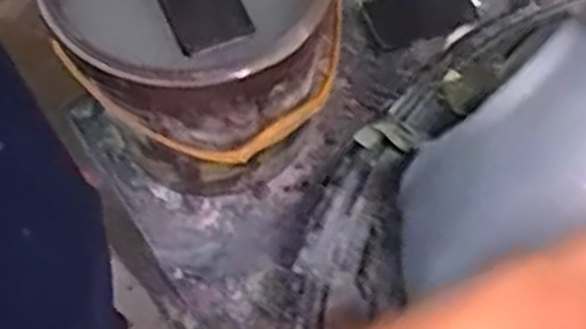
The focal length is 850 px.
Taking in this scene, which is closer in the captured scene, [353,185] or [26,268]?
[26,268]

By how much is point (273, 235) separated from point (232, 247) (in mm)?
40

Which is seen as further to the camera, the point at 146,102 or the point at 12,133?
the point at 146,102

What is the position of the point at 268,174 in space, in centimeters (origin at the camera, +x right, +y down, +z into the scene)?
(-2.3, 1.0, 83.1)

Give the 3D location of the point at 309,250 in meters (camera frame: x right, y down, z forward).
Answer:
(0.011, 0.057, 0.566)

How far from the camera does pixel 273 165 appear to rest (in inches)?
32.56

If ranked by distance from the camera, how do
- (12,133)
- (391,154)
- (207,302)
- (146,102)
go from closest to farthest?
(12,133), (391,154), (146,102), (207,302)

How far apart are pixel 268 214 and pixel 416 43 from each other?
0.25m

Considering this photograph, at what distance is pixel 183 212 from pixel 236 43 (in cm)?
23.3

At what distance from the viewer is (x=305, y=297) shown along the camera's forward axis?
21.46 inches

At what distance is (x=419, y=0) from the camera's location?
3.052ft

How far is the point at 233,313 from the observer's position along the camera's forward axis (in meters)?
0.77

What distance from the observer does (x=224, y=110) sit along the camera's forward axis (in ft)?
2.24

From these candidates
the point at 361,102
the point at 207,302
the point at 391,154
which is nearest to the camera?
the point at 391,154

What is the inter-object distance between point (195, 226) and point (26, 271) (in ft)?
1.43

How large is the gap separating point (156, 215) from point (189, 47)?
220mm

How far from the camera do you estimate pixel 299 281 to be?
0.56 meters

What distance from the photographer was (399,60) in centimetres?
90.0

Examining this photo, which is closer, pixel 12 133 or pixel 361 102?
pixel 12 133

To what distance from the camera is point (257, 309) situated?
30.52 inches

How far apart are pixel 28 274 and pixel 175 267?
1.305 feet

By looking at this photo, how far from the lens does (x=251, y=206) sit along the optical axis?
0.83 m

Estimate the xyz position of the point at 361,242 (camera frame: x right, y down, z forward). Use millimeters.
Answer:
(45, 51, 556)
